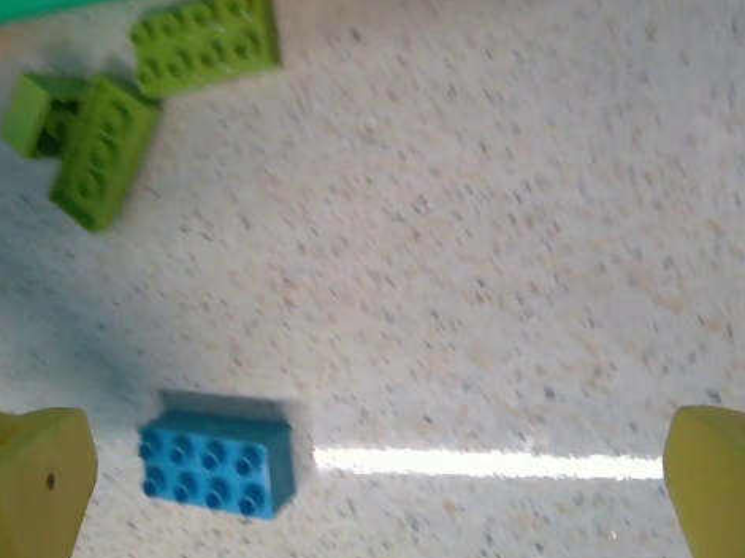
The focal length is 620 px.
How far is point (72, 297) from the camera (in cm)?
29.7
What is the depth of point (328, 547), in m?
0.25
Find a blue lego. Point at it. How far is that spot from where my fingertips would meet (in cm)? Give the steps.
Where the fingertips would meet: pixel (377, 438), depth ≈ 9.3 cm
Blue lego: pixel (210, 462), depth ≈ 24.8 cm
Ahead = object depth - fingertip depth = 24.8 - 9.3 = 15.5 cm
Right of the fingertips ≈ -6.5 cm
Down from the fingertips ≈ 6.8 cm
Straight-line distance = sqrt(ahead^2 + right^2 + down^2) = sqrt(15.5^2 + (-6.5)^2 + 6.8^2) = 18.1 cm
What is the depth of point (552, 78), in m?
0.20
